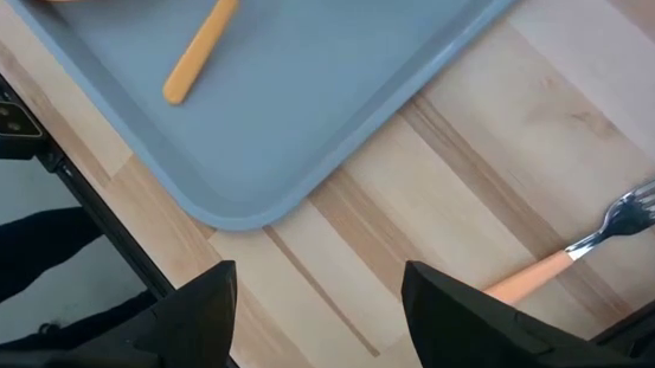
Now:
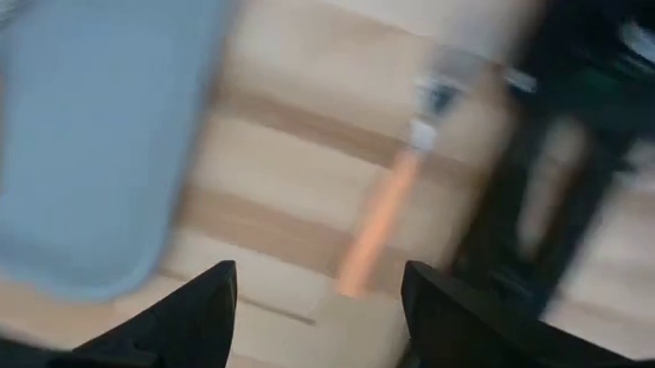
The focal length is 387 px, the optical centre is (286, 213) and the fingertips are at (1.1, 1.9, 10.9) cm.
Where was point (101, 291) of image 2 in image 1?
[213, 218]
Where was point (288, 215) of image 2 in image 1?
[414, 247]
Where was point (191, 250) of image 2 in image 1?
[307, 227]
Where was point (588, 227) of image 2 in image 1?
out of view
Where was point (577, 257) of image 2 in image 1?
out of view
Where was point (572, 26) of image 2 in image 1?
out of view
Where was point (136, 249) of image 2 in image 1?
[264, 200]
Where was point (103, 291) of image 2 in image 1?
[215, 219]
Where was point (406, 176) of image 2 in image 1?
[548, 270]
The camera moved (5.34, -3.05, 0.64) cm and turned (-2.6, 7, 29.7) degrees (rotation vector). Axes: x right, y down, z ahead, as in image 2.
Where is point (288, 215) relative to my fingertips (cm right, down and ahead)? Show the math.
Same point in image 1: (414, 247)
Lens distortion: small
Corrected for the turn = (414, 247) rotated by (2.6, -7, -29.7) degrees = (361, 175)
Disparity in x = 361 − 288 = 73 px
Pixels from centre = 361 − 286 = 75 px
Depth = (focal length × move right − pixels from centre × move ahead) ÷ disparity = (387 × 5.34 − 75 × 0.64) ÷ 73 = (2066.58 − 48) ÷ 73 = 2018.58 ÷ 73 = 27.7 cm
Right of the camera = (x − centre x) × depth ÷ focal length = (288 − 286) × 27.7 ÷ 387 = 0.1 cm
Down from the camera = (y − centre y) × depth ÷ focal length = (215 − 213) × 27.7 ÷ 387 = 0.1 cm
Offset = (right, down, depth) − fingertips = (0.1, 0.1, 27.7) − (1.1, 1.9, 10.9) = (-1.0, -1.8, 16.8) cm
If I closed now, would that point be between the fingertips? no
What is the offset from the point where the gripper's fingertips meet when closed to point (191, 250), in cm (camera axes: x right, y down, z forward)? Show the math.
Same point in image 1: (307, 227)
Lens distortion: small
Corrected for the turn = (307, 227) rotated by (2.6, -7, -29.7) degrees = (261, 210)
Disparity in x = 261 − 191 = 70 px
Pixels from centre = 261 − 286 = -25 px
Depth = (focal length × move right − pixels from centre × move ahead) ÷ disparity = (387 × 5.34 − (-25) × 0.64) ÷ 70 = (2066.58 − (-16)) ÷ 70 = 2082.58 ÷ 70 = 29.8 cm
Right of the camera = (x − centre x) × depth ÷ focal length = (191 − 286) × 29.8 ÷ 387 = -7.3 cm
Down from the camera = (y − centre y) × depth ÷ focal length = (250 − 213) × 29.8 ÷ 387 = 2.8 cm
Offset = (right, down, depth) − fingertips = (-7.3, 2.8, 29.8) − (1.1, 1.9, 10.9) = (-8.4, 0.9, 18.9) cm
If I closed now, would that point be between the fingertips? no
